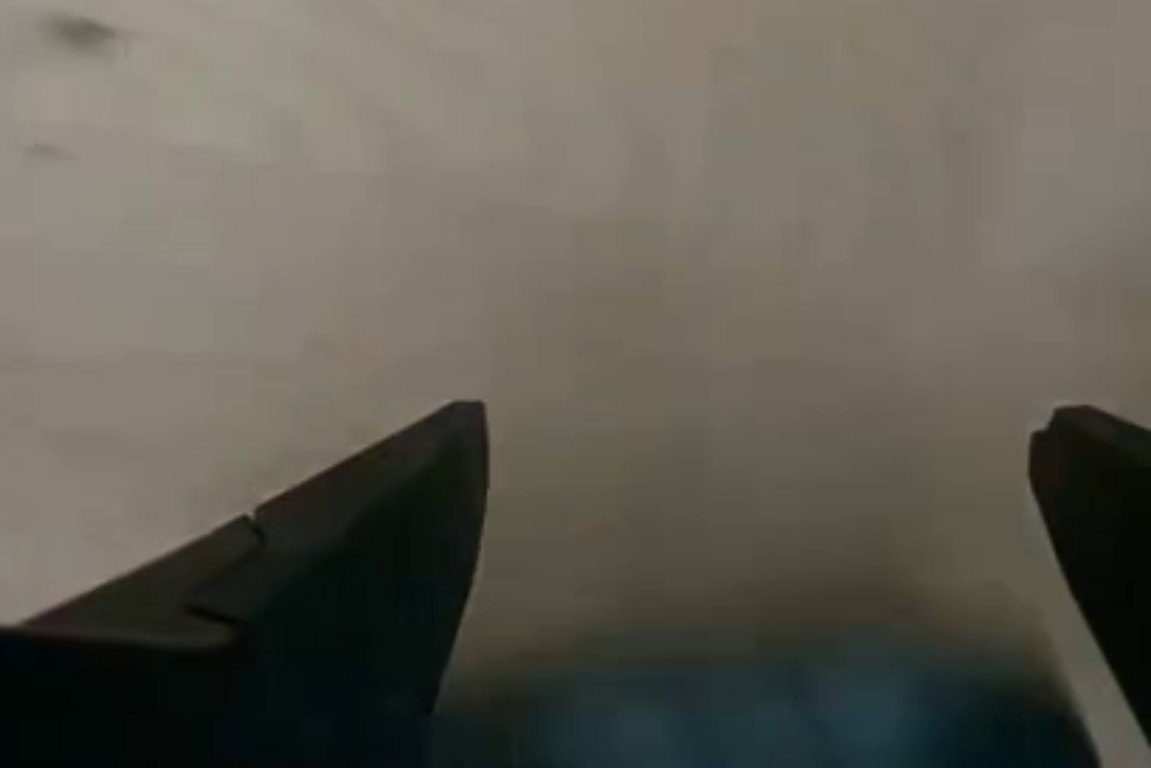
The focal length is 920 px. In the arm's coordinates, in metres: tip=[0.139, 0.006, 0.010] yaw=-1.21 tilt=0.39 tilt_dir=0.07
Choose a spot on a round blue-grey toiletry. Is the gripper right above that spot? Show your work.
Round blue-grey toiletry: at (747, 713)
Spot straight below the gripper: (722, 411)
Offset right in the picture: about 0.004 m
Offset up in the picture: about -0.043 m
Picture right, in the arm's axes = (cos(yaw), sin(yaw)) = (cos(-1.21), sin(-1.21)) = (0.353, -0.936)
Picture up, in the arm's axes = (-sin(yaw), cos(yaw)) = (0.936, 0.353)
Move = offset right * picture right + offset up * picture up = 0.004 * (0.353, -0.936) + (-0.043) * (0.936, 0.353) = (-0.039, -0.019) m
Target = tip + move = (0.139, 0.006) + (-0.039, -0.019) = (0.100, -0.013) m
Length of the move = sqrt((-0.039)^2 + (-0.019)^2) = 0.043 m
Lined up (within 0.02 m)? 0.043 >= 0.02, so no
